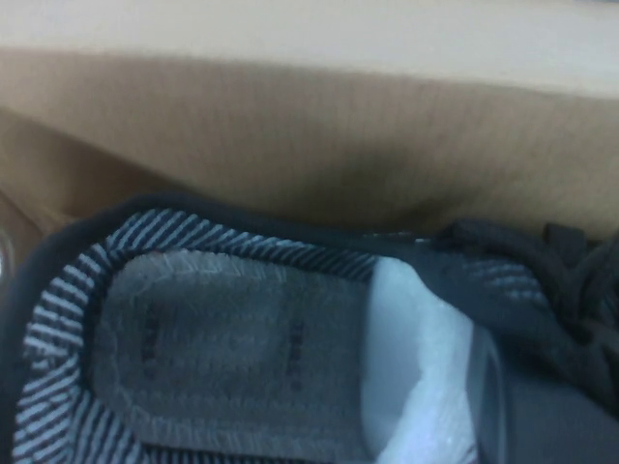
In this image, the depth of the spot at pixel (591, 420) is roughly 76mm.
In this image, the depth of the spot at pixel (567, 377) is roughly 88mm.
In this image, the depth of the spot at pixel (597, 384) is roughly 88mm.
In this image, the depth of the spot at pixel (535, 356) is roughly 94mm.
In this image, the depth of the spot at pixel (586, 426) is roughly 75mm.
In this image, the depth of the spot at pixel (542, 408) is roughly 80mm.
